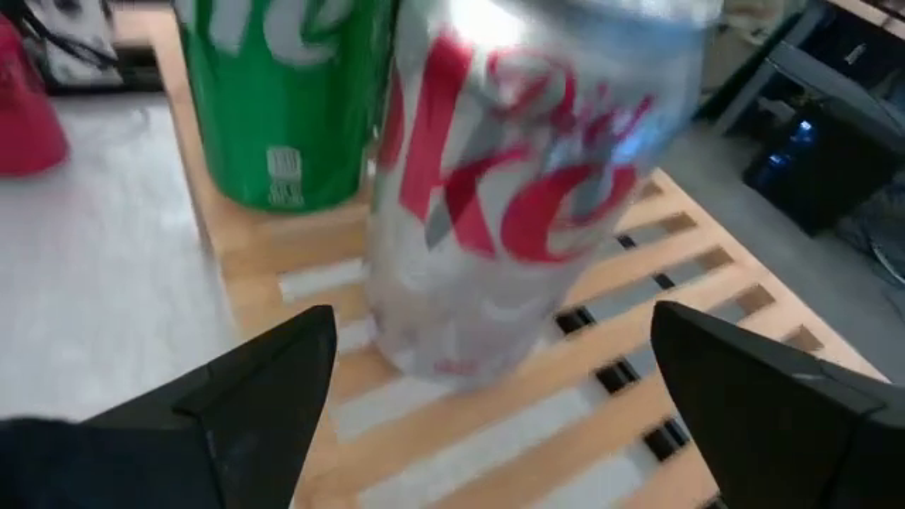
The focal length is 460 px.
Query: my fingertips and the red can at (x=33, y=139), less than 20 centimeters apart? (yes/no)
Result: No.
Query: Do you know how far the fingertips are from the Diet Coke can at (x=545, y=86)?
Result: 0.056 meters.
